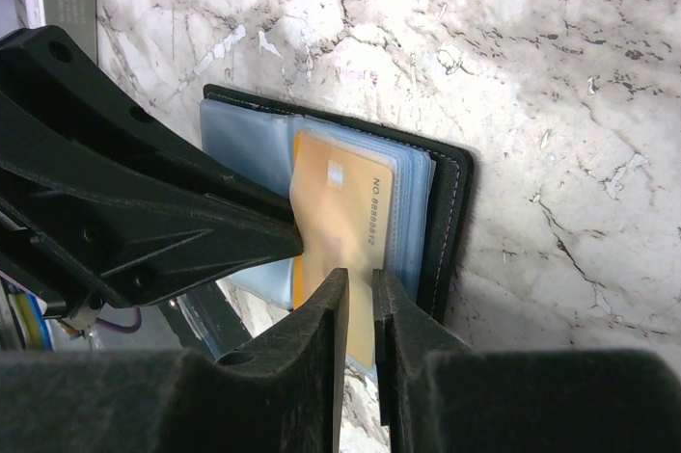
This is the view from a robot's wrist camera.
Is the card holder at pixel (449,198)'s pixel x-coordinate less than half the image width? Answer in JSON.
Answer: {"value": "no"}
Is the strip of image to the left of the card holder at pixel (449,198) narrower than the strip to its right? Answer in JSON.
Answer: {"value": "no"}
